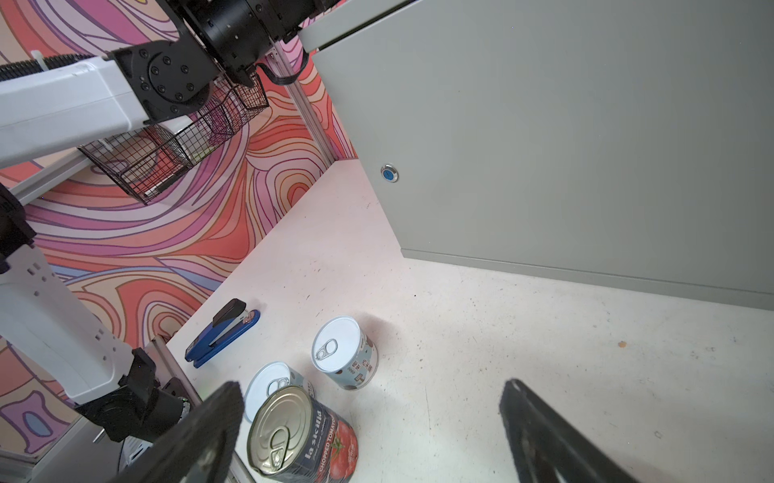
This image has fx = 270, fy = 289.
Taking its longest dimension, the white-lidded tin located at [345, 356] measures about 0.094 m.
Of the pale-lidded can located at [302, 441] and the white-lidded tin located at [345, 356], the more distant from the viewpoint is the white-lidded tin.
Measured point to point, the blue stapler located at [232, 320] and the pale-lidded can located at [302, 441] are 0.358 m apart.
